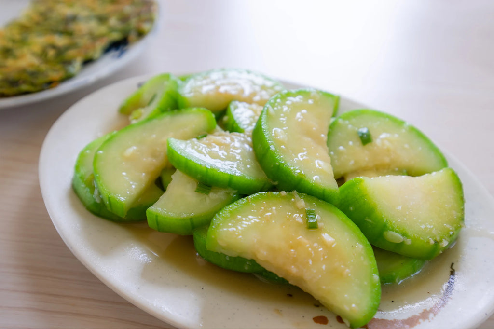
### Which is farther out, point 4,247 or the sliced zucchini at 304,249? Tell me briefly.
It's point 4,247.

### Checking: how far is point 377,169 from my camera right now? Tell me briefly.
Roughly 27.4 cm from the viewpoint.

### What's the camera's distance to point 413,166? Tell me briefly.
About 27.3 cm from the camera.

